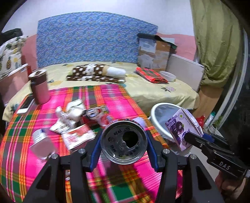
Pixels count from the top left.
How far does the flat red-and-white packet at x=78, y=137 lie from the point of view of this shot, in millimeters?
Approximately 199 millimeters.
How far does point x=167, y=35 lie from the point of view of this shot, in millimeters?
Approximately 1196 millimeters.
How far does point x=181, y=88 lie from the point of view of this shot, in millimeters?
Approximately 930 millimeters.
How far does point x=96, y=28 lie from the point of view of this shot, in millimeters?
Approximately 962 millimeters.
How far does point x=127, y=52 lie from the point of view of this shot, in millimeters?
Approximately 1343 millimeters.
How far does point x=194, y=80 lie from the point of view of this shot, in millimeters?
Approximately 923 millimeters.
